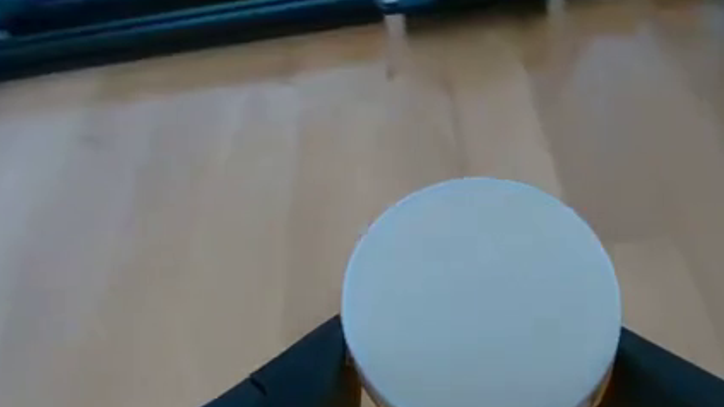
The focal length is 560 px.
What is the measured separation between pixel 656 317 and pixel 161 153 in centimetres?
28.8

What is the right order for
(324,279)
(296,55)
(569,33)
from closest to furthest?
(324,279), (569,33), (296,55)

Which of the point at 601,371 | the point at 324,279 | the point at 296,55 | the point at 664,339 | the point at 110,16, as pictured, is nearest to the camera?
the point at 601,371

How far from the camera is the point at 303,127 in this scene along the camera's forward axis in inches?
13.45

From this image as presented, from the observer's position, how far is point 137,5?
1.456ft

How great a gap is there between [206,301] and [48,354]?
0.251 ft

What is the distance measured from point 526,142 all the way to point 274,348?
0.169m

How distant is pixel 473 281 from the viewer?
87 millimetres

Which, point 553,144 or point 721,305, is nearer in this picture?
point 721,305

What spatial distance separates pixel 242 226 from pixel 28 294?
0.371ft

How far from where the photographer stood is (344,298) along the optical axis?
9.0cm

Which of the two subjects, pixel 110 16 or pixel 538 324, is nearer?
pixel 538 324

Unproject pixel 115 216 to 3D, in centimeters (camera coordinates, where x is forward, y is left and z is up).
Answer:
(32.5, 13.5, -0.8)

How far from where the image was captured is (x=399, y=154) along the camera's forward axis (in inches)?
12.27

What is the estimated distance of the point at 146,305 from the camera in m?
0.281

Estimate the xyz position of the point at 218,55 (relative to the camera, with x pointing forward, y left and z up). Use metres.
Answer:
(0.405, 0.098, 0.101)

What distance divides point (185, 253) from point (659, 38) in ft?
1.000

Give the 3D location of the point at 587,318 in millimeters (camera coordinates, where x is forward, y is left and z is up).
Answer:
(81, -35, -18)

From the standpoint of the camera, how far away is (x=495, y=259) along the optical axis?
3.49 inches

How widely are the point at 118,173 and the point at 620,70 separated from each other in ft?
0.995

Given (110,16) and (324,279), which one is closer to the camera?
(324,279)

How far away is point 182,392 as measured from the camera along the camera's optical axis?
0.247m

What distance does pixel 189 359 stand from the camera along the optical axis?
0.842 feet
